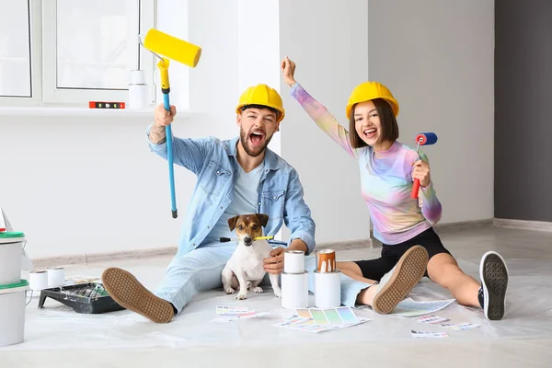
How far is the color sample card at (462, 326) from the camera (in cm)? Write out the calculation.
Endpoints: (441, 326), (480, 325)
Real span ≈ 13.6 cm
Span in pixels = √((480 - 441)² + (326 - 325)²) = 39 px
Focal length ≈ 750 px
Depth = focal length · real span / span in pixels = 750 · 13.6 / 39 = 261.5 cm
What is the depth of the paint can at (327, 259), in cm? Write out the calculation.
Endpoints: (326, 249), (326, 272)
Real span ≈ 9.1 cm
Span in pixels = 272 - 249 = 23 px
Depth = focal length · real span / span in pixels = 750 · 9.1 / 23 = 296.7 cm
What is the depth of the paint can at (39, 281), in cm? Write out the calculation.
Endpoints: (38, 270), (38, 290)
Real span ≈ 8.6 cm
Span in pixels = 290 - 270 = 20 px
Depth = focal length · real span / span in pixels = 750 · 8.6 / 20 = 322.5 cm
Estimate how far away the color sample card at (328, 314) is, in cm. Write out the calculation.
Endpoints: (298, 315), (354, 312)
Real span ≈ 20.5 cm
Span in pixels = √((354 - 298)² + (315 - 312)²) = 56 px
Depth = focal length · real span / span in pixels = 750 · 20.5 / 56 = 274.6 cm
